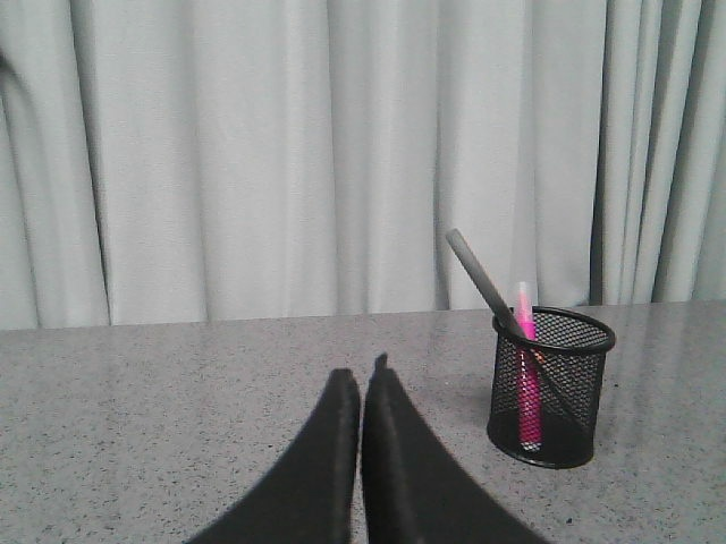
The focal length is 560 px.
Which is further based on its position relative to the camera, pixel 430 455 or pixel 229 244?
pixel 229 244

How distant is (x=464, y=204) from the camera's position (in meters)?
0.720

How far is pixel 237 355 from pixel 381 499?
0.519m

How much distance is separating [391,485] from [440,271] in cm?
68.8

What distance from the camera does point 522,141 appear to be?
69.8 cm

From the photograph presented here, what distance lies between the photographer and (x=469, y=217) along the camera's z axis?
72.4 centimetres

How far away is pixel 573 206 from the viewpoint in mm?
793

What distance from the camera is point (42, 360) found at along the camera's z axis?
54.4cm

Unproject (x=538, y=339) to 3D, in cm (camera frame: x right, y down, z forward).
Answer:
(14.3, 7.4, 45.9)

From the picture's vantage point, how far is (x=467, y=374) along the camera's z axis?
1.829 feet

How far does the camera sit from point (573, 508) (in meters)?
0.370

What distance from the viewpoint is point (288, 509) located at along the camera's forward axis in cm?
6.6

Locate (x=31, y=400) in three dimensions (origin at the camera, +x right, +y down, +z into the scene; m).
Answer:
(-0.279, 0.127, 0.475)

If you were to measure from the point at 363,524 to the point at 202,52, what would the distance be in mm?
613

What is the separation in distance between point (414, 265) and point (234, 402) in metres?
0.316

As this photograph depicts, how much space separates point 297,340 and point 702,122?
0.638m

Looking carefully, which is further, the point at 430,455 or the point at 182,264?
the point at 182,264

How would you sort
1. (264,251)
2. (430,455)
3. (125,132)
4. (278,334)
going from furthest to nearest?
(264,251) → (278,334) → (125,132) → (430,455)

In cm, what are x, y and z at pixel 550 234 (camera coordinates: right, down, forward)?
(26.6, -2.2, 79.8)

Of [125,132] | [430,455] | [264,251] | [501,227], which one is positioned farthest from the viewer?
[501,227]

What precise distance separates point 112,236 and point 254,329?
0.184 metres

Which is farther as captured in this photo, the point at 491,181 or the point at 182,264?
the point at 491,181

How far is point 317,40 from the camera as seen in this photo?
0.606 meters
